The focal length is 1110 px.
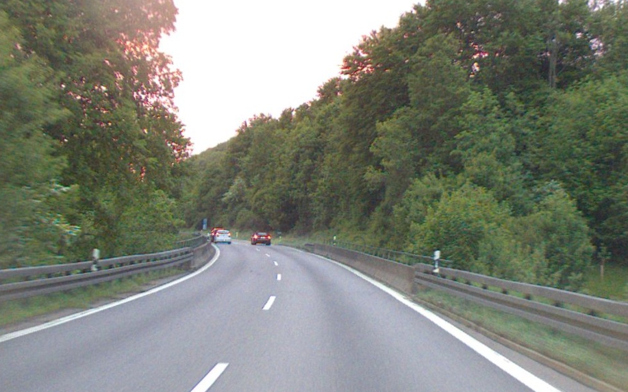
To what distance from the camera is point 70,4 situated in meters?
52.4

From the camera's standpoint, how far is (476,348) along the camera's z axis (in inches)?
680

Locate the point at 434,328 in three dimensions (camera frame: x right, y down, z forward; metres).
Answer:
(2.36, 2.45, 21.39)

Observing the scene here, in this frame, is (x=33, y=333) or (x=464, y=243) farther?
(x=464, y=243)

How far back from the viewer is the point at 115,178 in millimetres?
57885

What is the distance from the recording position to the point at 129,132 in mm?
51677

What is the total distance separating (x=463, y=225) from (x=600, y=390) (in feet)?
176

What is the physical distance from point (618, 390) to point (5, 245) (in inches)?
790

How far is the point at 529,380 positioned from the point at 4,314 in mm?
11635

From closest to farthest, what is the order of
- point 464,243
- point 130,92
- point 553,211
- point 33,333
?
point 33,333
point 130,92
point 464,243
point 553,211

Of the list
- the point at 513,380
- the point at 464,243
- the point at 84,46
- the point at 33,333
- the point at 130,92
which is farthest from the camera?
the point at 464,243

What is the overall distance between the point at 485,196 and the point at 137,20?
95.8 ft

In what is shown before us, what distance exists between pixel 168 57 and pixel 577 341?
161ft

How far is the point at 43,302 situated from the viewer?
2493 cm

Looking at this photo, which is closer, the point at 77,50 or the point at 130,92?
the point at 77,50

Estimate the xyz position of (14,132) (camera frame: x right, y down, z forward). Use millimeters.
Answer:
(-7430, -1490, 28064)

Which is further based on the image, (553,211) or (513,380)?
(553,211)

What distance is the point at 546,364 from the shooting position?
1499 centimetres

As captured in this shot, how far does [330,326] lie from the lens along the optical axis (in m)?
21.4

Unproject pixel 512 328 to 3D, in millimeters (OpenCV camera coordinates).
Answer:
(3321, 2112, 18244)

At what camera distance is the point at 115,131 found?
51.1 meters

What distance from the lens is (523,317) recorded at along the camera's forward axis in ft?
64.2

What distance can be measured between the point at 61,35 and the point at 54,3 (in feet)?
27.0
